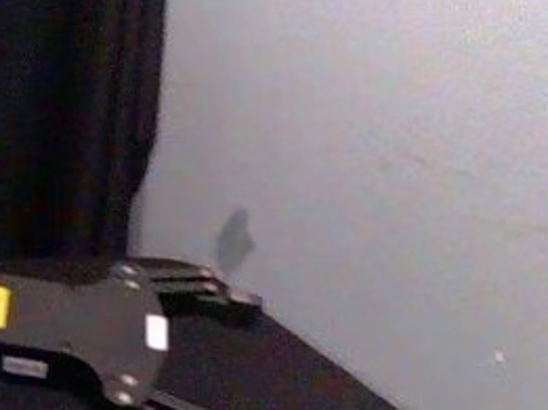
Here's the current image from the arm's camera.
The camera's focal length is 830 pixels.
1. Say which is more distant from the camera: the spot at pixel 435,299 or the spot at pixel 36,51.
the spot at pixel 36,51
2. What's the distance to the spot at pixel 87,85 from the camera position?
954 millimeters
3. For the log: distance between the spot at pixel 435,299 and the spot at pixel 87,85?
512 millimeters
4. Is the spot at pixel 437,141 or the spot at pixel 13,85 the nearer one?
the spot at pixel 437,141
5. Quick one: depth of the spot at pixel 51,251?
1008 millimeters
